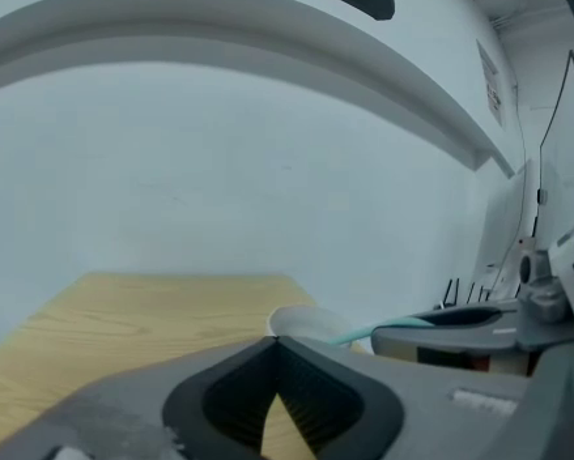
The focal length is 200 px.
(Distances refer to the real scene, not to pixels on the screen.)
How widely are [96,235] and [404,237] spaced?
3.531 feet

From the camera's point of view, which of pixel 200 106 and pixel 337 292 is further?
pixel 337 292

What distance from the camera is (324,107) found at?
55.3 cm

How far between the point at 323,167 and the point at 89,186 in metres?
0.650

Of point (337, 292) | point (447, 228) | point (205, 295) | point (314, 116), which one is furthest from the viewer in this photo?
point (447, 228)

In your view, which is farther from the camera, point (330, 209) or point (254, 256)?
point (330, 209)

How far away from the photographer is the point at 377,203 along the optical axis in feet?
2.277

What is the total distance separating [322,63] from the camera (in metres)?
0.522

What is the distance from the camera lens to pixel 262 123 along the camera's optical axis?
1.620 ft

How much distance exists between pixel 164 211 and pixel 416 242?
3.254ft

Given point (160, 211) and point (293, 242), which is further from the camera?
point (293, 242)

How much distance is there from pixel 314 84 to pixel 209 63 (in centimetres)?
30.9

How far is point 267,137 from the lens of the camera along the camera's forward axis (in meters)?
0.507

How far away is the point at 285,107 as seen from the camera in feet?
1.672

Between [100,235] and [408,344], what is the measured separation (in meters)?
0.623

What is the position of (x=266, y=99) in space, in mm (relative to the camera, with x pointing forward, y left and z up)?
(485, 52, 359)

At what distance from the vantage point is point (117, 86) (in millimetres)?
329

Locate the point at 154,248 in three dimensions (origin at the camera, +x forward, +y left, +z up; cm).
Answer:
(44.4, 34.1, -4.9)

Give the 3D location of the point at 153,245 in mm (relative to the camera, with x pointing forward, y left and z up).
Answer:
(442, 342, -38)

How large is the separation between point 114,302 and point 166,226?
0.220 metres

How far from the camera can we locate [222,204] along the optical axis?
49.4 cm

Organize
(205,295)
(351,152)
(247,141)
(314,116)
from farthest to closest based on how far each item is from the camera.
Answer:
(351,152)
(314,116)
(247,141)
(205,295)

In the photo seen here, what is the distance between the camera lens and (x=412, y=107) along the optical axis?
696 millimetres
